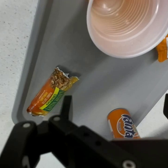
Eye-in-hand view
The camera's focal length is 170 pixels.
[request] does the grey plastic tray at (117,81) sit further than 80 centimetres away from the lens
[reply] No
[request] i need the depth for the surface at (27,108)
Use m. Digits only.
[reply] 0.363
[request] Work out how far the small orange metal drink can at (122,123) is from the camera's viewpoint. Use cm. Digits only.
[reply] 37.3
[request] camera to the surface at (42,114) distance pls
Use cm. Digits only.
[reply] 36.9
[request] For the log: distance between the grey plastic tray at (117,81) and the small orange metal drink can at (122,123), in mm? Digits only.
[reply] 93
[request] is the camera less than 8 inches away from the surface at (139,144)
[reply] Yes
